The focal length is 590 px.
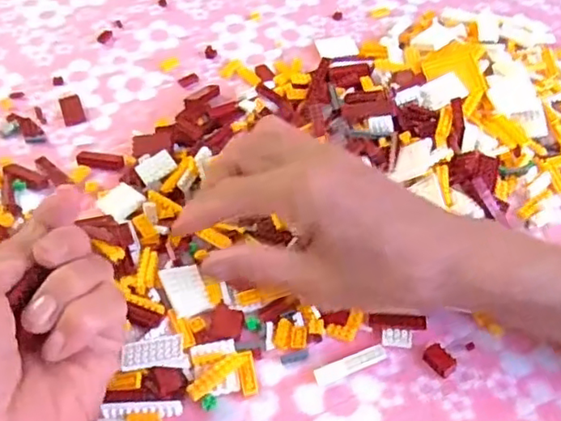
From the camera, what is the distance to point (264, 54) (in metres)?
0.524

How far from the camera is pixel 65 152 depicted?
44.2 cm

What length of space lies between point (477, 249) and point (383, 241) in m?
0.046

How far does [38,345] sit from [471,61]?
0.366 meters

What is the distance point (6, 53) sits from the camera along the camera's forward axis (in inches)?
20.86

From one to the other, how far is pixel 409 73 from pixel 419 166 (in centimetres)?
10.6

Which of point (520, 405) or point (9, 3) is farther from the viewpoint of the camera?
point (9, 3)

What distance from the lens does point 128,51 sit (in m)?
0.533

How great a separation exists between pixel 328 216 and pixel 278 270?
0.043 meters

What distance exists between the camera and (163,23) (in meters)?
0.558

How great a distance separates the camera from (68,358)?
0.270m

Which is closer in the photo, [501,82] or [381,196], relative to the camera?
[381,196]

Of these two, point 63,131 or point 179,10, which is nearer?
point 63,131

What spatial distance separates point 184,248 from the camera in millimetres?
372

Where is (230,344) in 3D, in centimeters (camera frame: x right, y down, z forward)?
(-2.8, 7.4, 33.0)

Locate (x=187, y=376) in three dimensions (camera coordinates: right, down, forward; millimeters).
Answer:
(-49, 88, 318)

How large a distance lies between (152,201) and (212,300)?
0.078 meters

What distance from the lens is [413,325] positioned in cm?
32.8

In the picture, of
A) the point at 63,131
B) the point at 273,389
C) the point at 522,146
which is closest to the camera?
the point at 273,389

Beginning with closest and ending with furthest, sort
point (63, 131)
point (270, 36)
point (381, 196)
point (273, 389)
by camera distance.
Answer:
1. point (381, 196)
2. point (273, 389)
3. point (63, 131)
4. point (270, 36)

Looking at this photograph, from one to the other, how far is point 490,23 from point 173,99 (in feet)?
0.913

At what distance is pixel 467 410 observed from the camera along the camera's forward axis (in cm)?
30.0

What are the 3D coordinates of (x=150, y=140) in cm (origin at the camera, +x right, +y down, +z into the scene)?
(-9.3, -5.0, 43.0)
